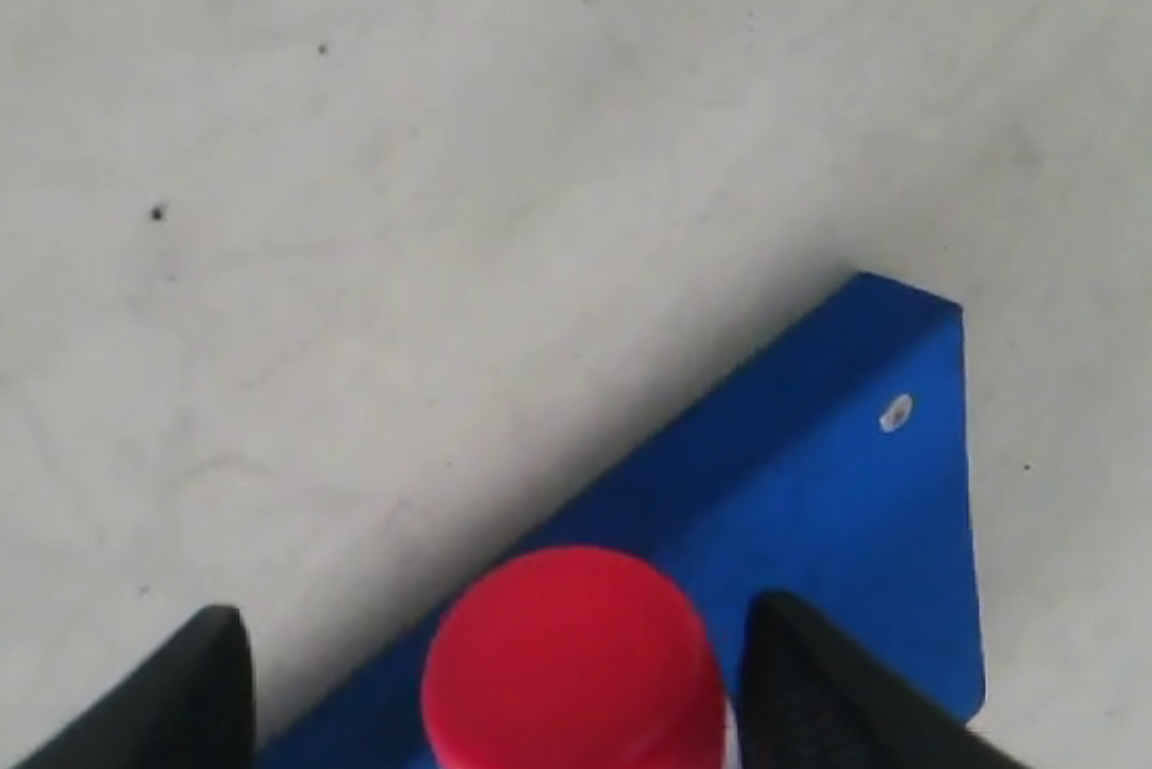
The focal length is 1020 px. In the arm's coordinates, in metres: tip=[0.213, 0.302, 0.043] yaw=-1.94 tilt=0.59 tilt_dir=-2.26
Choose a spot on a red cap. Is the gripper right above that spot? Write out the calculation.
Red cap: pixel (569, 703)
Where the gripper would land: (515, 686)
Error right in the picture ≈ -0.003 m
Error up in the picture ≈ 0.011 m
Picture right, in the arm's axes = (cos(yaw), sin(yaw)) = (cos(-1.94), sin(-1.94)) = (-0.361, -0.933)
Picture up, in the arm's axes = (-sin(yaw), cos(yaw)) = (0.933, -0.361)
Move = error right × picture right + error up × picture up = -0.003 × (-0.361, -0.933) + 0.011 × (0.933, -0.361) = (0.011, -0.001) m
Goal = tip + move = (0.213, 0.302) + (0.011, -0.001) = (0.224, 0.301) m
Length of the move = √(0.011² + (-0.001)²) = 0.011 m
Lined up (within 0.02 m)? 0.011 < 0.02, so yes
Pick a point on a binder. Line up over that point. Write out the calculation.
Binder: pixel (840, 484)
Where the gripper would land: (515, 686)
Error right in the picture ≈ 0.087 m
Error up in the picture ≈ -0.017 m, ignoring height (the point only appears above the landing spot because of the viewpoint)
Picture right, in the arm's axes = (cos(yaw), sin(yaw)) = (cos(-1.94), sin(-1.94)) = (-0.361, -0.933)
Picture up, in the arm's axes = (-sin(yaw), cos(yaw)) = (0.933, -0.361)
Move = error right × picture right + error up × picture up = 0.087 × (-0.361, -0.933) + (-0.017) × (0.933, -0.361) = (-0.047, -0.075) m
Goal = tip + move = (0.213, 0.302) + (-0.047, -0.075) = (0.166, 0.227) m
Length of the move = √((-0.047)² + (-0.075)²) = 0.089 m
Lined up already (within 0.02 m)? 0.089 ≥ 0.02, so no
